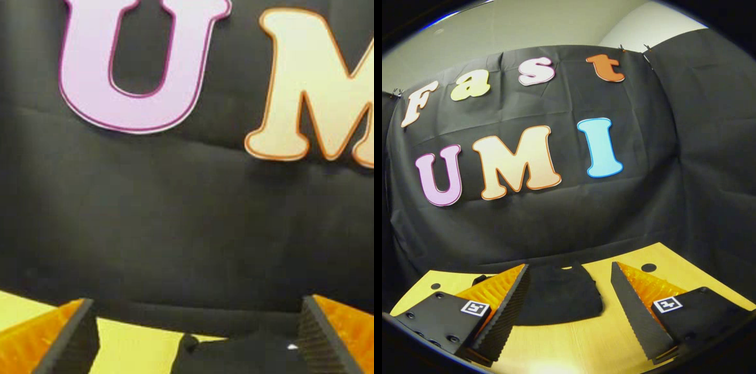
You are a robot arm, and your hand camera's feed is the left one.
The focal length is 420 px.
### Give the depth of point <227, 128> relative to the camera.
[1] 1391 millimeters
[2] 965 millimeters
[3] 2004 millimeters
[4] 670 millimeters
[4] 670 millimeters

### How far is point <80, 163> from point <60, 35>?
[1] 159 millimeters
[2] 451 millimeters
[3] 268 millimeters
[3] 268 millimeters

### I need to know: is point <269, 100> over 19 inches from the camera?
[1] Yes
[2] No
[1] Yes

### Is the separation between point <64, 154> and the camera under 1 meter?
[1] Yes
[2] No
[1] Yes

